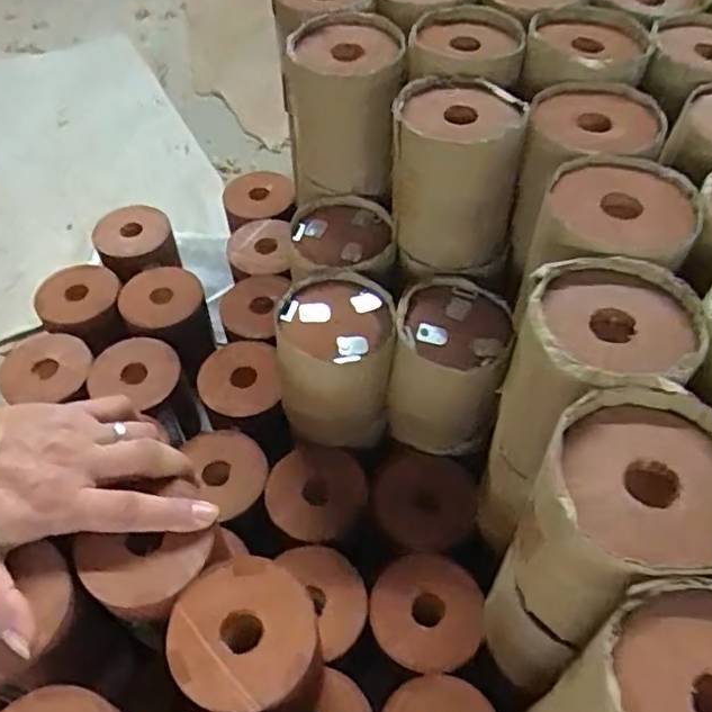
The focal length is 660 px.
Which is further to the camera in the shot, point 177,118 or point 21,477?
point 177,118

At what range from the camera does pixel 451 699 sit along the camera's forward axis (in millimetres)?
418

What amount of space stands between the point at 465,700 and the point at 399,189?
336 millimetres

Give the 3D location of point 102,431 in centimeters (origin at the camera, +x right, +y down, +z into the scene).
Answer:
(-15.4, 4.6, 40.1)

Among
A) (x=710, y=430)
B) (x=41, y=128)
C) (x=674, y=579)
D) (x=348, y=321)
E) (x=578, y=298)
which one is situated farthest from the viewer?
(x=41, y=128)

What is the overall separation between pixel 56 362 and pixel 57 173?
594mm

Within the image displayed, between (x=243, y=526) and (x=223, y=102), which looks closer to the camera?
(x=243, y=526)

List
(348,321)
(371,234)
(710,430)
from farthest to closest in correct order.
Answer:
(371,234)
(348,321)
(710,430)

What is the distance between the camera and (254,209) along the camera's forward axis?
0.71 m

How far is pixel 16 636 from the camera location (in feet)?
1.11

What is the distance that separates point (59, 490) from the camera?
1.207ft

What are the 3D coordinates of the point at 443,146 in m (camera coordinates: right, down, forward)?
(0.055, -0.130, 0.411)

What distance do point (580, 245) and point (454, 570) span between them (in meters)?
0.24

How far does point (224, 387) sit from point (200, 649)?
9.97 inches

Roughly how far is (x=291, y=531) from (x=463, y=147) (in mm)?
293

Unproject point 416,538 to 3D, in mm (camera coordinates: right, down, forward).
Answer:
(44, 131, 476)

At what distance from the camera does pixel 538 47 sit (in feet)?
1.55

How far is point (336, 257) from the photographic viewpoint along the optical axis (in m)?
0.50

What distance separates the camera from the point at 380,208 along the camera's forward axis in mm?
531

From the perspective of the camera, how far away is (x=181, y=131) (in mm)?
1116

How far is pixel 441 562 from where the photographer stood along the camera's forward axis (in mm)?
467

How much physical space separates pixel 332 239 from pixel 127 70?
905 mm
